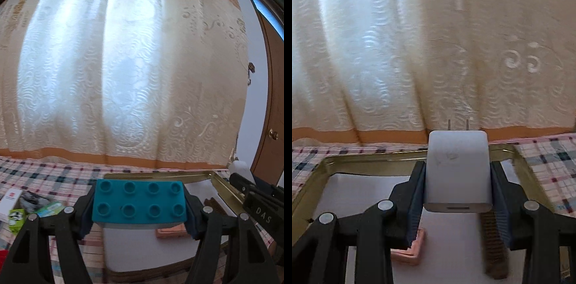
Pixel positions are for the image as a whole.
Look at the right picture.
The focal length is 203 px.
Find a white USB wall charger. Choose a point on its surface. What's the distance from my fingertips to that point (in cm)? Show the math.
Where the fingertips would meet: at (458, 170), depth ≈ 12.9 cm
White USB wall charger: at (458, 171), depth ≈ 10.6 cm
Ahead = object depth - fingertip depth = 10.6 - 12.9 = -2.3 cm
Right of the fingertips ≈ 0.0 cm
Down from the fingertips ≈ -0.6 cm
Distance = √(ahead² + right² + down²) = √((-2.3)² + 0.0² + (-0.6)²) = 2.4 cm
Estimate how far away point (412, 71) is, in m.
0.329
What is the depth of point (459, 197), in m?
0.096
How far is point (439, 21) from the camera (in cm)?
29.2
